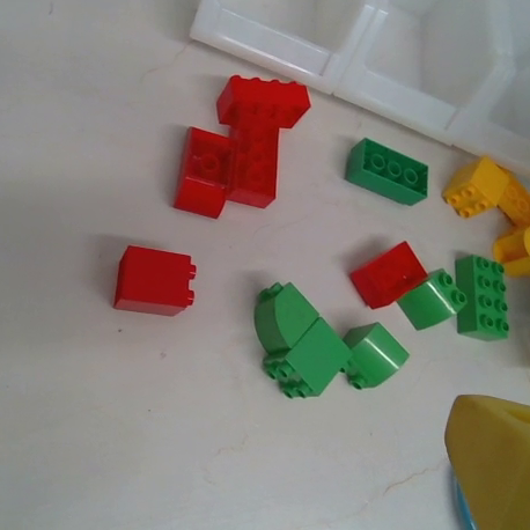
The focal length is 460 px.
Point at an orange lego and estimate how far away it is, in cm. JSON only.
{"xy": [477, 188], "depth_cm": 37.5}
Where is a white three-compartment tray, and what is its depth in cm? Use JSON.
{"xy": [463, 58], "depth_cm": 39.3}
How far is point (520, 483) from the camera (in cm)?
7.3
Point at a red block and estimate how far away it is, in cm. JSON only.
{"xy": [155, 278], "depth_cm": 25.9}
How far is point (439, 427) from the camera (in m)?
0.329
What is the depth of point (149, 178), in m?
0.311
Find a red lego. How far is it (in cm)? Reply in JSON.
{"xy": [206, 156], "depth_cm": 30.7}
